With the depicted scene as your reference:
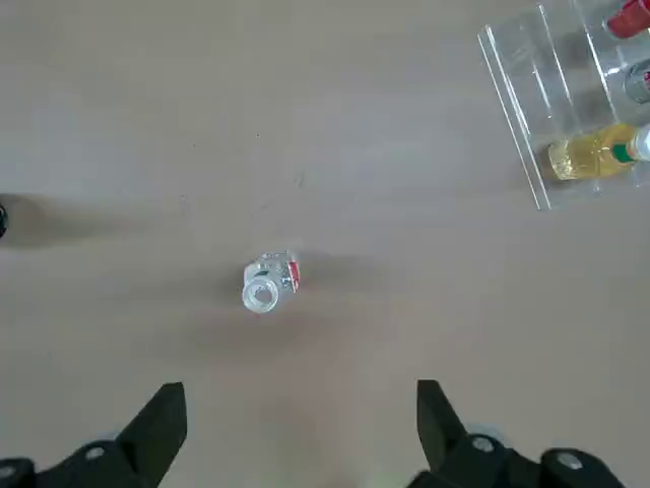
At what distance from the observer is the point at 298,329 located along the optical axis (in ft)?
2.144

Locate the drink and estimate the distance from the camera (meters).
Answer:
(266,285), 0.447 meters

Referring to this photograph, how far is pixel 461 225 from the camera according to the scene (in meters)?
0.626

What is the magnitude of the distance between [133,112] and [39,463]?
24.91 inches

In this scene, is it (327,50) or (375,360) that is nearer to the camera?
(327,50)

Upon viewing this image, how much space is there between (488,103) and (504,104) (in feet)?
0.082

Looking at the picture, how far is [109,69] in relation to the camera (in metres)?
0.616

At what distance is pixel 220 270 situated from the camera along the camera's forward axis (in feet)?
2.120

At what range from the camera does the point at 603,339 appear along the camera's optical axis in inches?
25.08

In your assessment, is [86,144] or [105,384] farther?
[105,384]

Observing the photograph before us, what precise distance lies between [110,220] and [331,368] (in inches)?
17.34

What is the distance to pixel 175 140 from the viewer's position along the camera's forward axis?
0.625m

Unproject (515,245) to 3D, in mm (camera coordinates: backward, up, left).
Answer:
(-626, 0, -302)

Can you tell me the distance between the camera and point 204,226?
2.096 ft

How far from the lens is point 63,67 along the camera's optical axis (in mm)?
617

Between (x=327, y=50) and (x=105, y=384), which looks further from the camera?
(x=105, y=384)

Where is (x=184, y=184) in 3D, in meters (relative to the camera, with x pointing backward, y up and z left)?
(-0.632, 0.099, 0.229)

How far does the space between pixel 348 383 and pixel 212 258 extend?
0.308m
